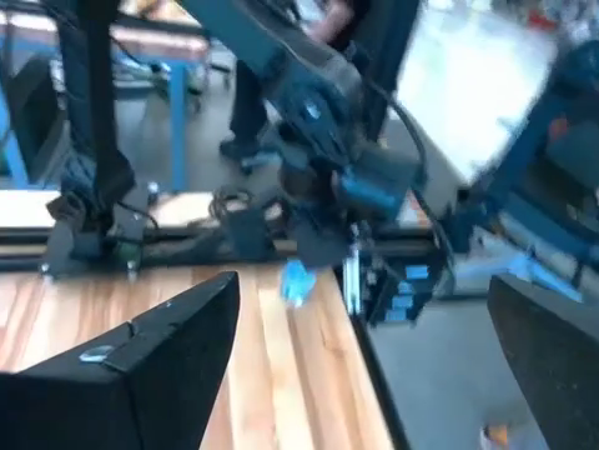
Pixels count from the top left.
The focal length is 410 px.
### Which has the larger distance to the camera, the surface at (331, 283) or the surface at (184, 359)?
The surface at (331, 283).

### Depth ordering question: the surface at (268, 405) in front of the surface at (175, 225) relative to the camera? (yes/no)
Yes.

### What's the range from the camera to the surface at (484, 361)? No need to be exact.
162 cm.

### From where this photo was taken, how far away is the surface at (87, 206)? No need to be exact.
54 cm.

